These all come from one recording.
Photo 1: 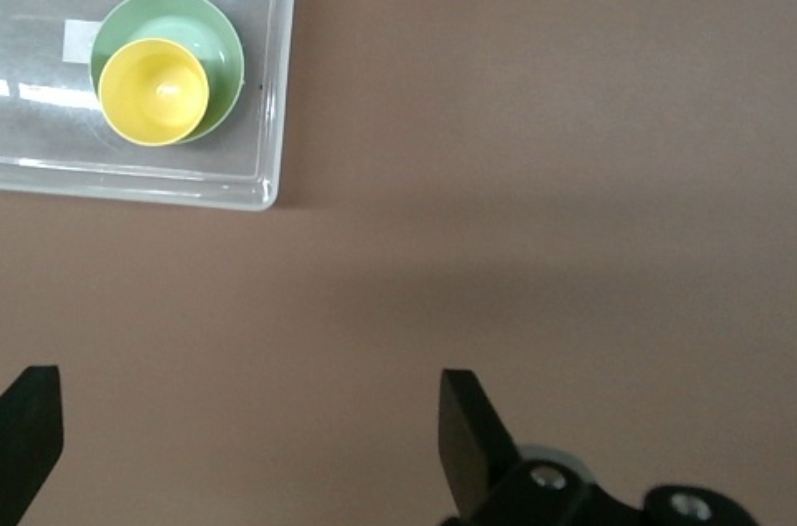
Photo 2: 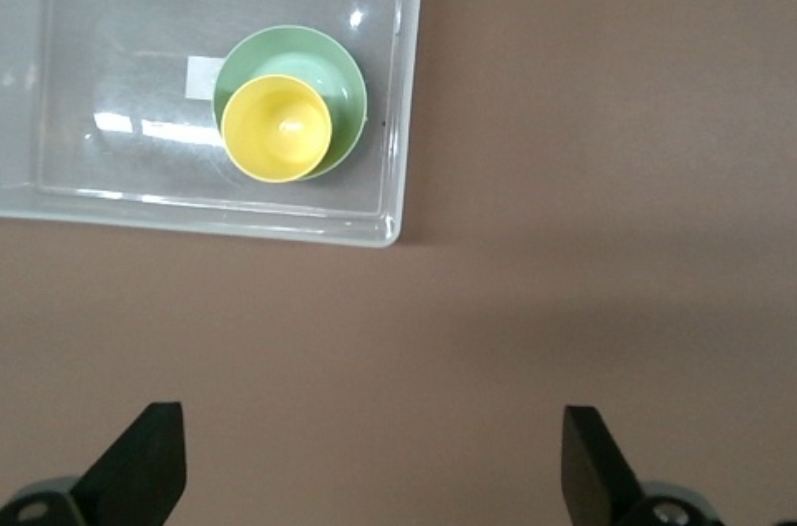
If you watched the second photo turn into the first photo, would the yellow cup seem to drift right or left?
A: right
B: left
B
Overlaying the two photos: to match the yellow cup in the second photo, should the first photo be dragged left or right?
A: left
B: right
B
